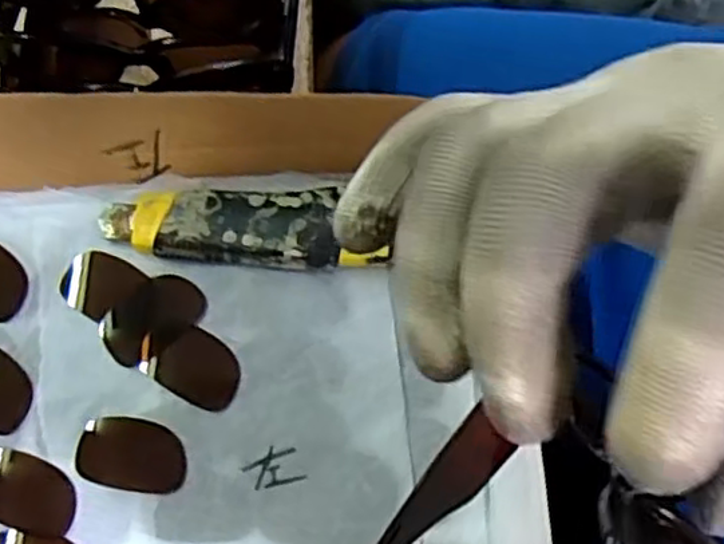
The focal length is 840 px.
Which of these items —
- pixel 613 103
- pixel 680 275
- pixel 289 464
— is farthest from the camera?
pixel 289 464

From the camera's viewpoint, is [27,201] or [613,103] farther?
[27,201]

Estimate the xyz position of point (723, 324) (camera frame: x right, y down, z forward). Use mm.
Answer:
(55, 8, 131)

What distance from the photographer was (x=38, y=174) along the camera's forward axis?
40.4 centimetres

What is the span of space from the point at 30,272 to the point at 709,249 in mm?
346

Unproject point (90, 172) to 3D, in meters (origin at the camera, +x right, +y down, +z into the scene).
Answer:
(-0.134, -0.049, 0.407)

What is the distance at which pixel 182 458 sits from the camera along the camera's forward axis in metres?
0.379

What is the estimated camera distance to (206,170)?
416mm

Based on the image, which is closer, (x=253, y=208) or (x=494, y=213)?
(x=494, y=213)

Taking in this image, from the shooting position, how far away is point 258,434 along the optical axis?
1.256ft

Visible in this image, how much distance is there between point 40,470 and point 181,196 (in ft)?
0.472

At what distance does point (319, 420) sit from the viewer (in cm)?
38.4

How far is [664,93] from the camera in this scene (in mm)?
160

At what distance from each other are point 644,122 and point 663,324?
0.134ft

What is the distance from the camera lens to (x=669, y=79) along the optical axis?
0.533 feet

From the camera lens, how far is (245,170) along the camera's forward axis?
0.419m

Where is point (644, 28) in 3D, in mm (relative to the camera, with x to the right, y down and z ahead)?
(152, -131, 460)

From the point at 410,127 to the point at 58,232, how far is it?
261mm

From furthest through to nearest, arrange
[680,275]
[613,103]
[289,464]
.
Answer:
[289,464] → [613,103] → [680,275]

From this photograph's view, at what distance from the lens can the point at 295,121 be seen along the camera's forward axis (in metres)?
0.387

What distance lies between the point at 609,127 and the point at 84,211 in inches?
12.33

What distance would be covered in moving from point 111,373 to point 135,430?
1.15 inches
